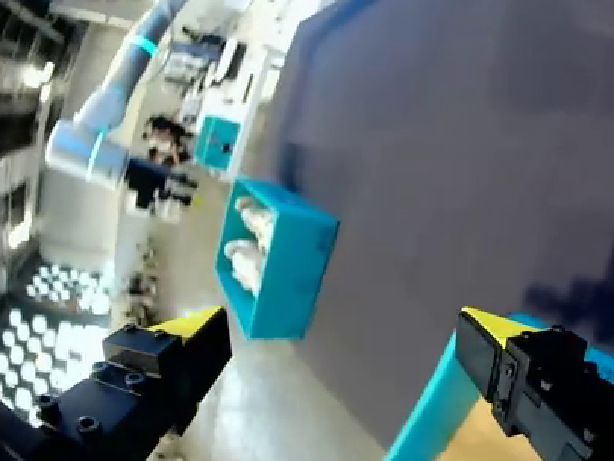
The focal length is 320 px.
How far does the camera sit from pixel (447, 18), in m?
About 0.447 m.
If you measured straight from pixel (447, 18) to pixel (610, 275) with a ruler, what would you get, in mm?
approx 500 mm
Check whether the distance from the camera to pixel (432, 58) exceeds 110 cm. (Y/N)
N.
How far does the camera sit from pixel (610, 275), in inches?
Estimated at 8.7 in.
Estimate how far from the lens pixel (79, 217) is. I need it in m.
It's roughly 6.758 m from the lens.
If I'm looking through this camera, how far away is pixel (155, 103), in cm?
Depth: 660.8 cm.
